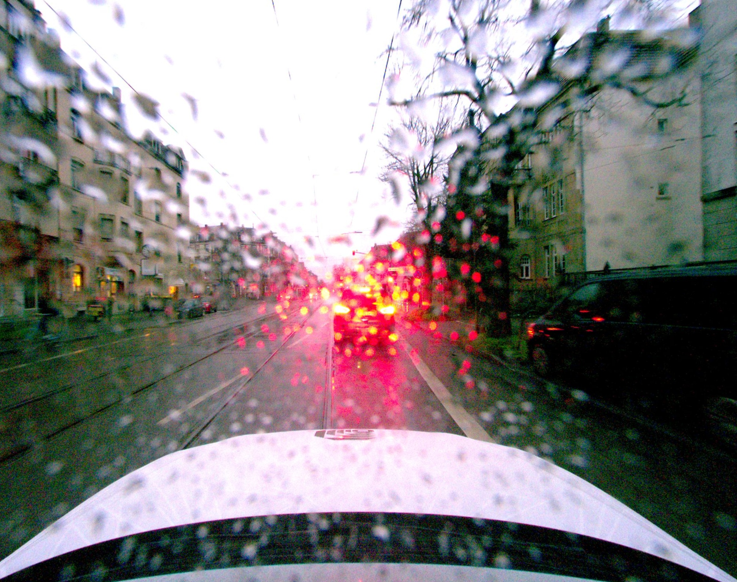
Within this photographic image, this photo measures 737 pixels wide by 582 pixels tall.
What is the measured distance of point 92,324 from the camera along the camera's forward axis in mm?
19209

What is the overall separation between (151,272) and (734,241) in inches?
1194

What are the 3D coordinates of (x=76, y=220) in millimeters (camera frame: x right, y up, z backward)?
(-19932, 4703, -23057)

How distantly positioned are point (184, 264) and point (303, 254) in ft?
54.9

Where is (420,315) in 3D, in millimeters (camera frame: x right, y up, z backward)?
(2702, -1308, -20038)

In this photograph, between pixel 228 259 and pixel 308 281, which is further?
pixel 228 259

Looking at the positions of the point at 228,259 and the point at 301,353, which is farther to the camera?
the point at 228,259

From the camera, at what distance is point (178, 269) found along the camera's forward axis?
38839 mm

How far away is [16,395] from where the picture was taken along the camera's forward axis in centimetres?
536

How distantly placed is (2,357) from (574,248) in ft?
88.9

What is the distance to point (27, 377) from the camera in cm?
675

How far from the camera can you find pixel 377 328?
10.4 meters

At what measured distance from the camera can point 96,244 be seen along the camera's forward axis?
24649mm

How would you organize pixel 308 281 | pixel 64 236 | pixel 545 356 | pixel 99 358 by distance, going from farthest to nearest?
pixel 308 281
pixel 64 236
pixel 99 358
pixel 545 356

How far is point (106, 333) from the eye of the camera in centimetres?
1534

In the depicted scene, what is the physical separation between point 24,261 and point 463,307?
1034 inches

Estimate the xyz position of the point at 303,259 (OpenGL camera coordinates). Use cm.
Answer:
(-963, 451, -5196)

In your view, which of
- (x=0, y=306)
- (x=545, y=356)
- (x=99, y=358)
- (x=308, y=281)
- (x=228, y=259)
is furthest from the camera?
(x=228, y=259)

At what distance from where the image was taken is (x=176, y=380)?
618 cm

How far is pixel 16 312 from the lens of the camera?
710 inches

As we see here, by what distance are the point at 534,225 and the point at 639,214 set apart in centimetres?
594

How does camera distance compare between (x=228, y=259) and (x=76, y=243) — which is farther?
(x=228, y=259)

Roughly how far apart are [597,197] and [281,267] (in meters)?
38.8
